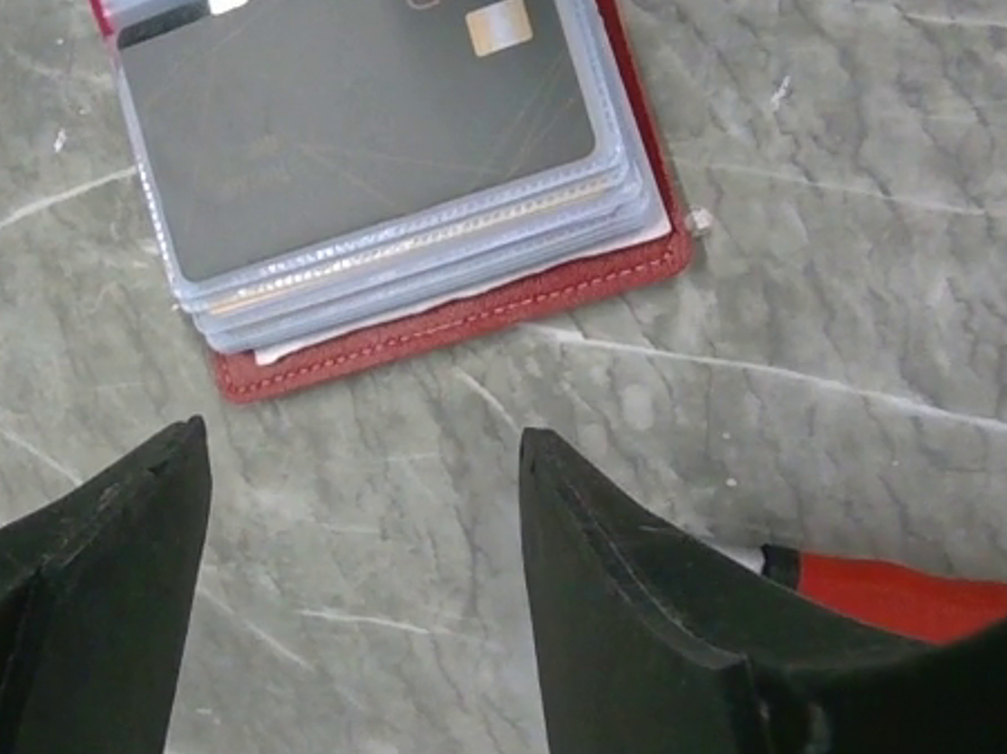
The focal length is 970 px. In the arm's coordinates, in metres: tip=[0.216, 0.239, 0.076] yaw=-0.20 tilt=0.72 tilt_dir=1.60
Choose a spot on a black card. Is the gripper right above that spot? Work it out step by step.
Black card: at (359, 97)
Going straight down, the gripper lands at: (432, 361)
Offset right in the picture ≈ -0.010 m
Offset up in the picture ≈ 0.056 m
Picture right, in the arm's axes = (cos(yaw), sin(yaw)) = (cos(-0.20), sin(-0.20)) = (0.980, -0.199)
Picture up, in the arm's axes = (-sin(yaw), cos(yaw)) = (0.199, 0.980)
Move = offset right * picture right + offset up * picture up = -0.010 * (0.980, -0.199) + 0.056 * (0.199, 0.980) = (0.001, 0.057) m
New position = tip + move = (0.216, 0.239) + (0.001, 0.057) = (0.217, 0.296) m
Distance to move = sqrt(0.001^2 + 0.057^2) = 0.057 m
Lined up (within 0.02 m)? 0.057 >= 0.02, so no
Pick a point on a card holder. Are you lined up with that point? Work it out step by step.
Card holder: at (448, 314)
Going straight down, the gripper lands at: (432, 361)
Offset right in the picture ≈ 0.005 m
Offset up in the picture ≈ 0.012 m
Picture right, in the arm's axes = (cos(yaw), sin(yaw)) = (cos(-0.20), sin(-0.20)) = (0.980, -0.199)
Picture up, in the arm's axes = (-sin(yaw), cos(yaw)) = (0.199, 0.980)
Move = offset right * picture right + offset up * picture up = 0.005 * (0.980, -0.199) + 0.012 * (0.199, 0.980) = (0.007, 0.011) m
New position = tip + move = (0.216, 0.239) + (0.007, 0.011) = (0.223, 0.250) m
Distance to move = sqrt(0.007^2 + 0.011^2) = 0.013 m
Lined up (within 0.02 m)? 0.013 < 0.02, so yes
